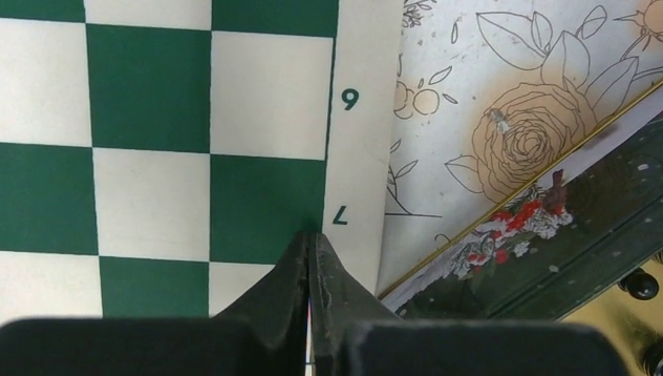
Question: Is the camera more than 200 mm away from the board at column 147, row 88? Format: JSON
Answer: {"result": false}

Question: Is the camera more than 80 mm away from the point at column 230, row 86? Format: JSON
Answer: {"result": true}

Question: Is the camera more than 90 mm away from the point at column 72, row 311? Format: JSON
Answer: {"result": true}

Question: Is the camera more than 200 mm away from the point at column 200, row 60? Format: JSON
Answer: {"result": false}

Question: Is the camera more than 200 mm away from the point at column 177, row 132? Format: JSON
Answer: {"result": false}

